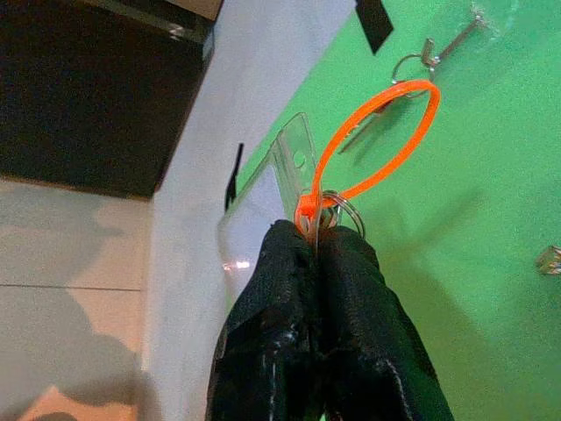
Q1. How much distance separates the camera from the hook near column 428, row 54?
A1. ~16.5 centimetres

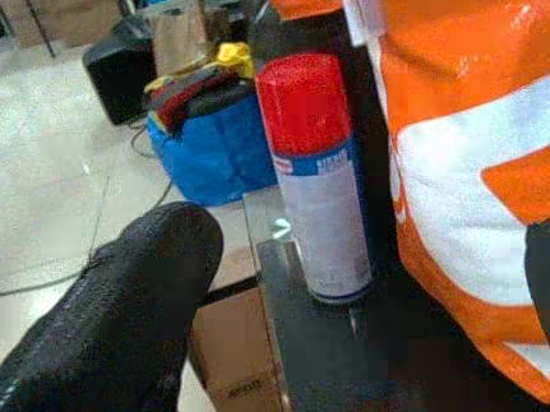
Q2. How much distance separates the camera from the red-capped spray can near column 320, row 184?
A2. ~35.8 centimetres

